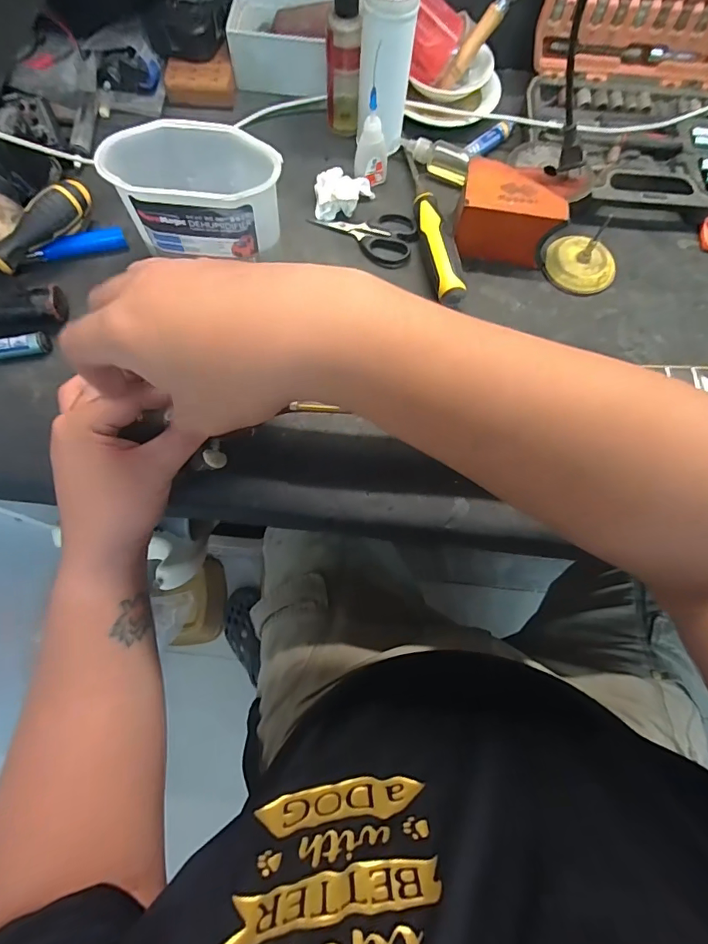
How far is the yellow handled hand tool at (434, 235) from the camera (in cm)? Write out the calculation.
Opposite edges: (401, 148), (457, 306)
Physical size across the line of sight ≈ 17.0 cm
Apparent size = sqrt((457 - 401)^2 + (306 - 148)^2) = 168 px
Focal length ≈ 440 px
Distance = focal length * physical size / apparent size = 440 * 17.0 / 168 = 44.5 cm
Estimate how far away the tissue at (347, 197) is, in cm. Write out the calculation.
Opposite edges: (314, 193), (374, 193)
Physical size across the line of sight ≈ 6.3 cm
Apparent size = 374 - 314 = 60 px
Distance = focal length * physical size / apparent size = 440 * 6.3 / 60 = 46.2 cm
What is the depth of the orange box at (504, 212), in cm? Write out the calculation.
Opposite edges: (462, 192), (568, 221)
Physical size across the line of sight ≈ 10.8 cm
Apparent size = sqrt((568 - 462)^2 + (221 - 192)^2) = 110 px
Distance = focal length * physical size / apparent size = 440 * 10.8 / 110 = 43.2 cm
